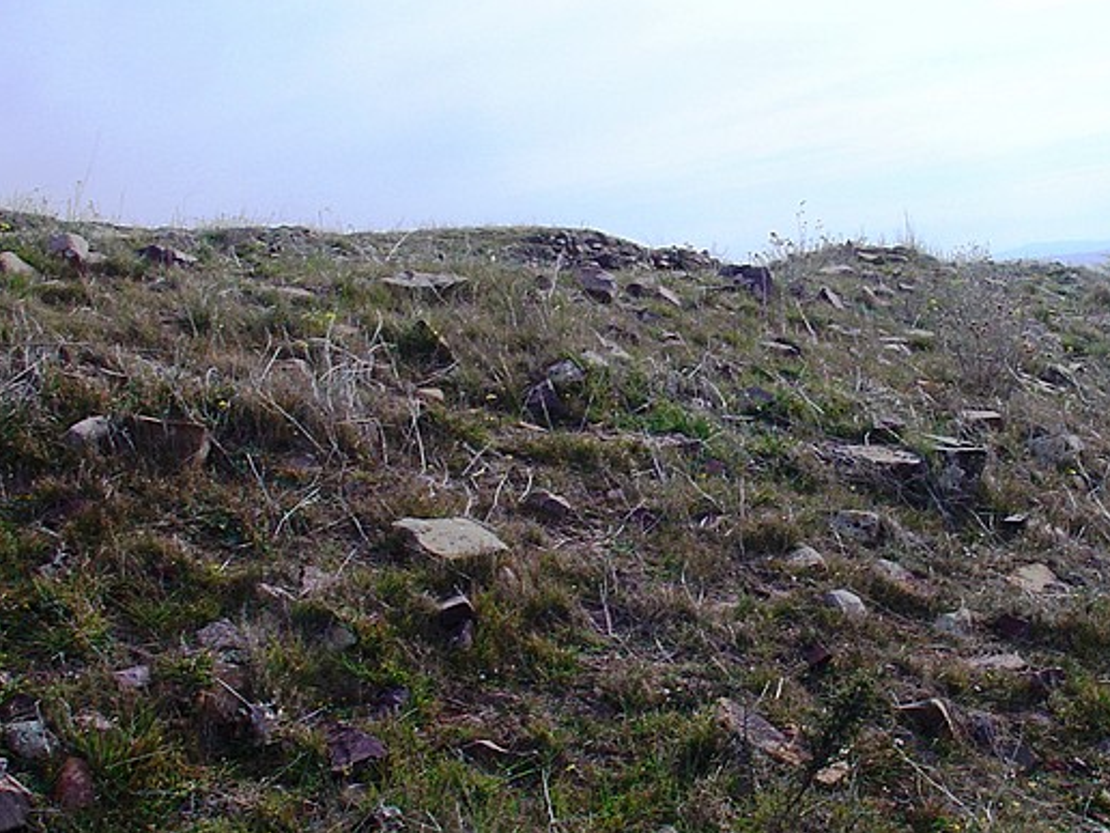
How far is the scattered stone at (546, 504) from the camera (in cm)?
418.8
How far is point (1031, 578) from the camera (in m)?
4.562
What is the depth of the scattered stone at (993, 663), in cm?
382.4
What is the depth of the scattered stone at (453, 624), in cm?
337.3
